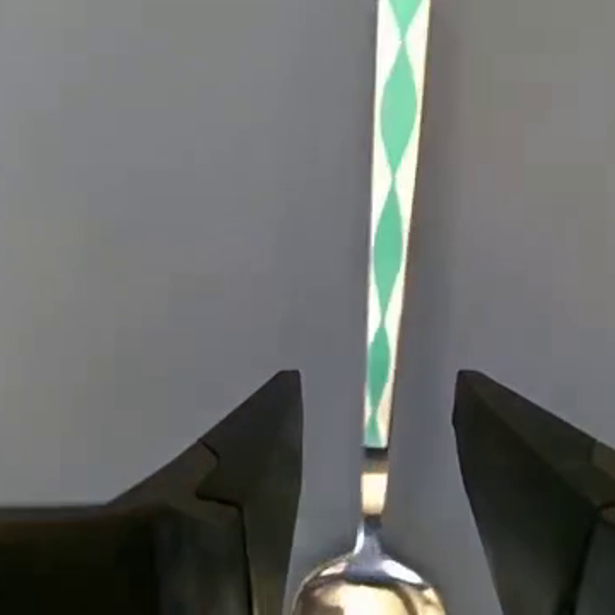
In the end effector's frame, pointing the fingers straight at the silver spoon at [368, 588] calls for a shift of 0.001 m to the left and 0.058 m down.
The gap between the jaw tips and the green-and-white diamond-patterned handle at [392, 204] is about 0.050 m.
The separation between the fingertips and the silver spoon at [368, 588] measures 0.059 m.
